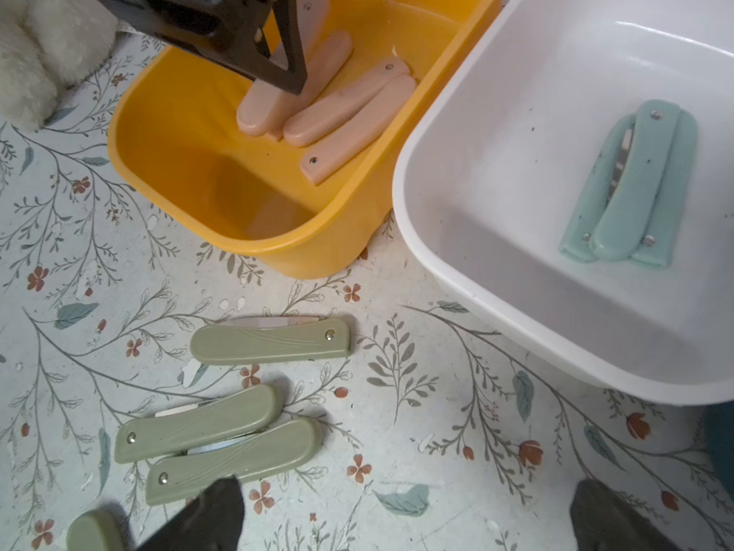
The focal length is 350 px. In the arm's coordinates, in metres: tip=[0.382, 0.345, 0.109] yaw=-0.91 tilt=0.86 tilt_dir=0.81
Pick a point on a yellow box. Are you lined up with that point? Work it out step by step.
Yellow box: at (227, 180)
Going straight down, the gripper lands at: (438, 480)
Gap right in the picture ≈ -0.152 m
Gap up in the picture ≈ 0.185 m
Picture right, in the arm's axes = (cos(yaw), sin(yaw)) = (cos(-0.91), sin(-0.91)) = (0.614, -0.790)
Picture up, in the arm's axes = (-sin(yaw), cos(yaw)) = (0.790, 0.614)
Move = gap right × picture right + gap up × picture up = -0.152 × (0.614, -0.790) + 0.185 × (0.790, 0.614) = (0.053, 0.234) m
Goal = tip + move = (0.382, 0.345) + (0.053, 0.234) = (0.435, 0.579) m
Length of the move = √(0.053² + 0.234²) = 0.240 m
Lined up (within 0.02 m)? 0.240 ≥ 0.02, so no
